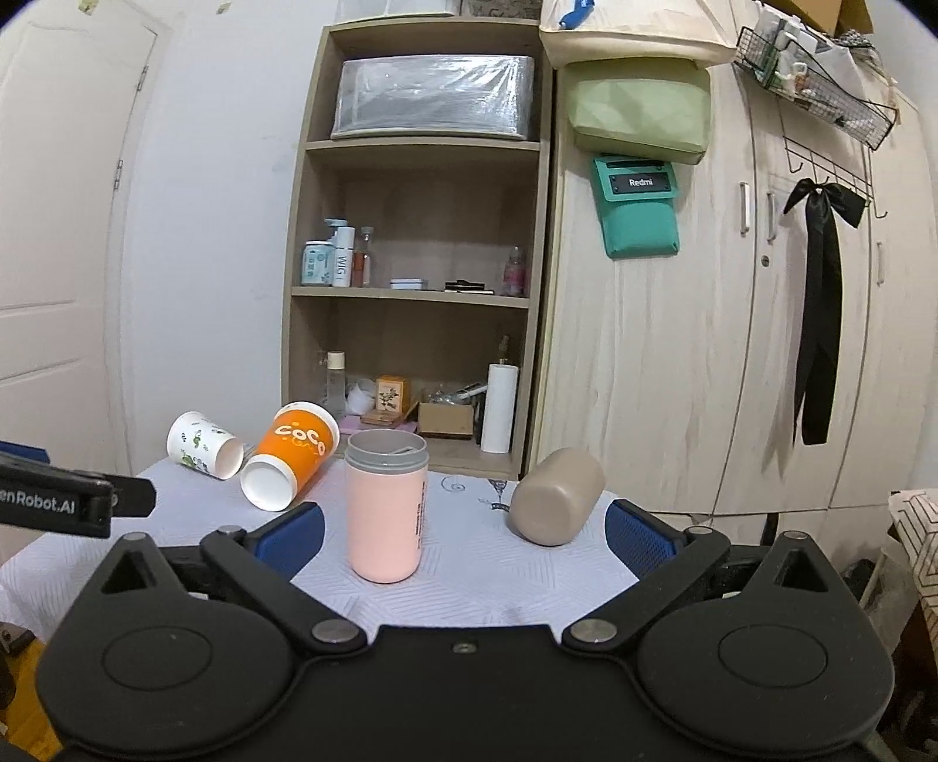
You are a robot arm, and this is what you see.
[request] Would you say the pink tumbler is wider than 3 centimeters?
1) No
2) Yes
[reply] 2
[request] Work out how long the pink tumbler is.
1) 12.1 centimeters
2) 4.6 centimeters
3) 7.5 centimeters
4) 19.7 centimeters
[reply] 1
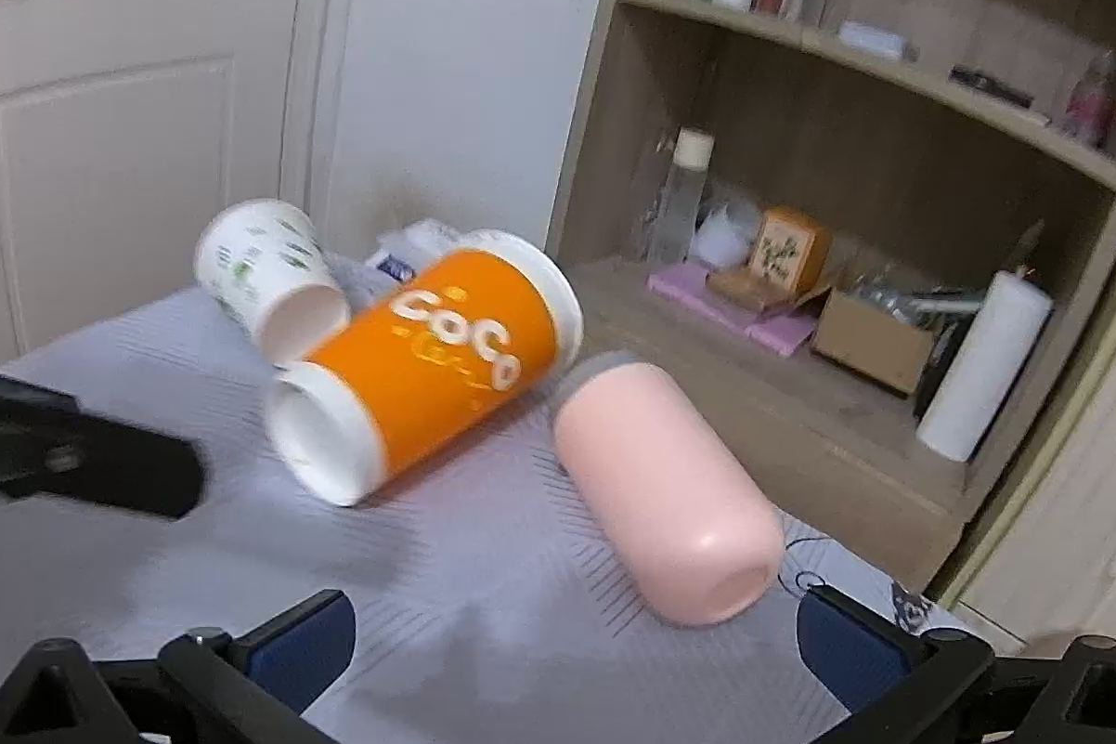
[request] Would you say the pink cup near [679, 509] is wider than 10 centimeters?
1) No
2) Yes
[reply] 1
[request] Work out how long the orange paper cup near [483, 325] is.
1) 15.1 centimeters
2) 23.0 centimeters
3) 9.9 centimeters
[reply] 1
